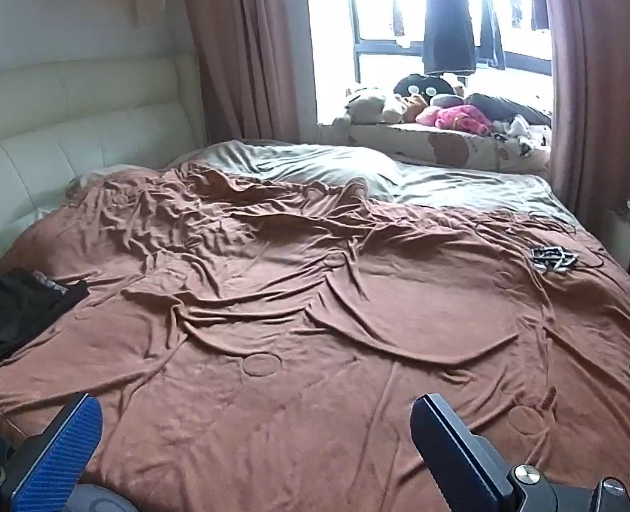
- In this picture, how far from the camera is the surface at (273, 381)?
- 0.386 m
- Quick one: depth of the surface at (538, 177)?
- 1.153 m
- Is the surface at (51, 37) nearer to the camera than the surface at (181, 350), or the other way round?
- the surface at (181, 350)
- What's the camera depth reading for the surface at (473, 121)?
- 1.300 m
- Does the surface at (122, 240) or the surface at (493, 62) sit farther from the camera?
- the surface at (493, 62)
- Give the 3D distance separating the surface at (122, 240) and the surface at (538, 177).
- 1.305 m
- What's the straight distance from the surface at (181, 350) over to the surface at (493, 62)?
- 1.776 m
